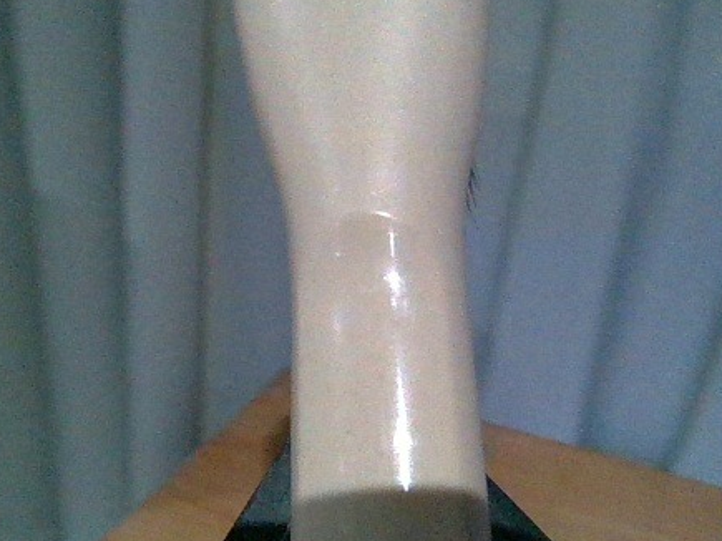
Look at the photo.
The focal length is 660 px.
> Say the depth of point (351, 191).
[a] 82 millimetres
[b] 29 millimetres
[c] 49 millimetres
[a]
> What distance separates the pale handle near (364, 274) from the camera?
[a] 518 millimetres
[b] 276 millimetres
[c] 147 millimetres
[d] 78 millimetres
[d]
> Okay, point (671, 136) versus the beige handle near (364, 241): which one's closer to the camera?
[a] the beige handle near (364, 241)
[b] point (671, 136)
[a]
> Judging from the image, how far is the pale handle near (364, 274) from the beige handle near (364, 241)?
4 millimetres
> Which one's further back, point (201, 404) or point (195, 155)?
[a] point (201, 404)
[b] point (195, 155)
[a]
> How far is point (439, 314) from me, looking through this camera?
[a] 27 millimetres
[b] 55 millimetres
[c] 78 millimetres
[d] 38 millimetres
[c]
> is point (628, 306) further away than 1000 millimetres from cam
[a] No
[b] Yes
[a]
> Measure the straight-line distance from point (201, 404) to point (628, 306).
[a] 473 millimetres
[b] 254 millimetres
[a]
